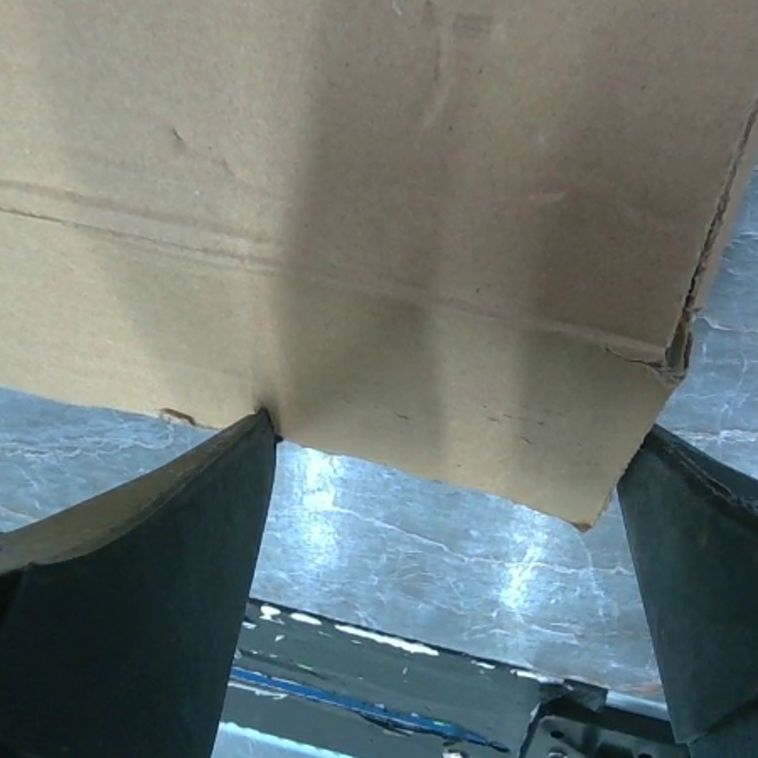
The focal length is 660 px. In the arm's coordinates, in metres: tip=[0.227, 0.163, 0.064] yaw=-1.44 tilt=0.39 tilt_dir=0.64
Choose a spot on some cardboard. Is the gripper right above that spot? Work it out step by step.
Cardboard: pixel (403, 201)
Going straight down, the gripper lands at: (441, 430)
Error right in the picture ≈ -0.002 m
Error up in the picture ≈ 0.059 m
Picture right, in the arm's axes = (cos(yaw), sin(yaw)) = (cos(-1.44), sin(-1.44)) = (0.130, -0.991)
Picture up, in the arm's axes = (-sin(yaw), cos(yaw)) = (0.991, 0.130)
Move = error right × picture right + error up × picture up = -0.002 × (0.130, -0.991) + 0.059 × (0.991, 0.130) = (0.058, 0.010) m
Target = tip + move = (0.227, 0.163) + (0.058, 0.010) = (0.285, 0.173) m
Length of the move = √(0.058² + 0.010²) = 0.059 m
Lined up (within 0.02 m)? 0.059 ≥ 0.02, so no
